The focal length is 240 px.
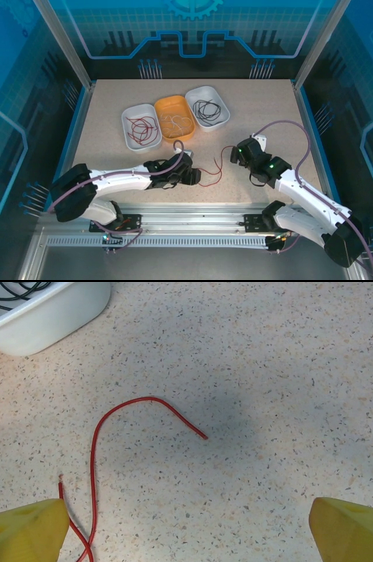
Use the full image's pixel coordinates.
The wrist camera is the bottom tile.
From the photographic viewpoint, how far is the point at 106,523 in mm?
212

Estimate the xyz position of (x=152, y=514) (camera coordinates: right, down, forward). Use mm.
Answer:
(-29, 80, 210)

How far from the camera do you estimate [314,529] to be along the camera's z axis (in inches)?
3.61

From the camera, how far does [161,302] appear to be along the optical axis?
27.0cm

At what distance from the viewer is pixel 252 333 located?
0.250 meters

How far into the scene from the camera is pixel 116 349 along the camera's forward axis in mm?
258

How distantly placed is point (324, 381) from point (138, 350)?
18.7cm

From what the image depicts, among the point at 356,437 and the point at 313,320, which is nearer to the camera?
the point at 356,437

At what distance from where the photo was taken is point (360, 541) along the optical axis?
6.9cm

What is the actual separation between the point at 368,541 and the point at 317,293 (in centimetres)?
26.9

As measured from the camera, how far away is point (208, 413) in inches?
9.09

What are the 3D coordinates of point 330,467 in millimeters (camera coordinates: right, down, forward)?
(124, 39, 209)

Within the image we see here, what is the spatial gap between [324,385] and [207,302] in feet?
0.487

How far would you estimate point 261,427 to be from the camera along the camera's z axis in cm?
22.3

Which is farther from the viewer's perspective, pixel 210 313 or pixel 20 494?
pixel 210 313

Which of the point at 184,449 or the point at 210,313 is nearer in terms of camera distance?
the point at 184,449

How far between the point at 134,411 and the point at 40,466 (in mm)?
104
